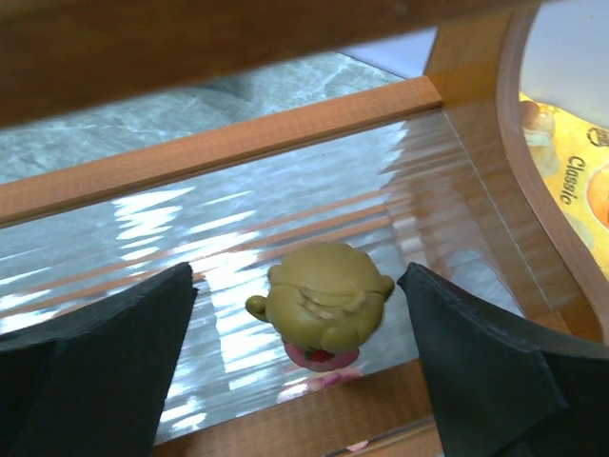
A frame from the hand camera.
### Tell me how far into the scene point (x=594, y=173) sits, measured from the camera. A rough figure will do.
32 cm

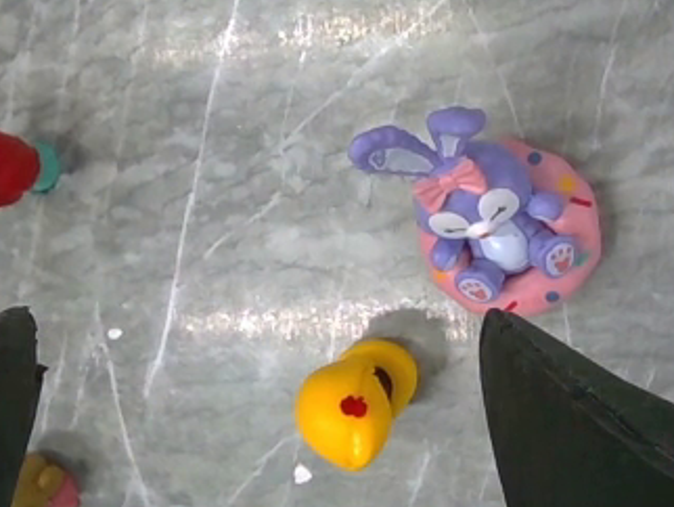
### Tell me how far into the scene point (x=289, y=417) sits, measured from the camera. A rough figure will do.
35 cm

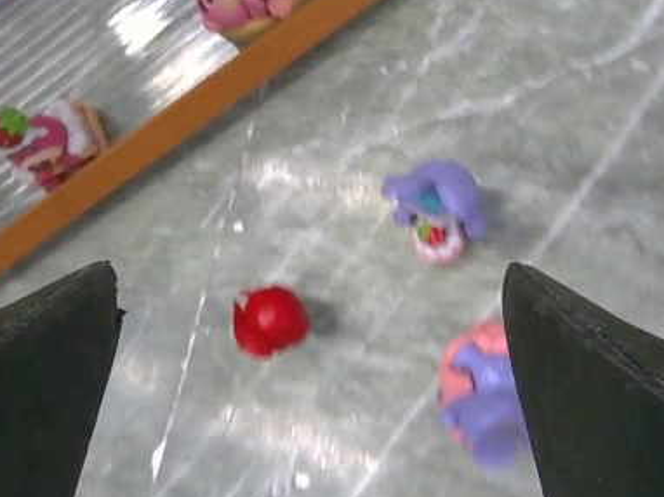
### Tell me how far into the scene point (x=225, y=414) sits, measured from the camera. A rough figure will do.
39 cm

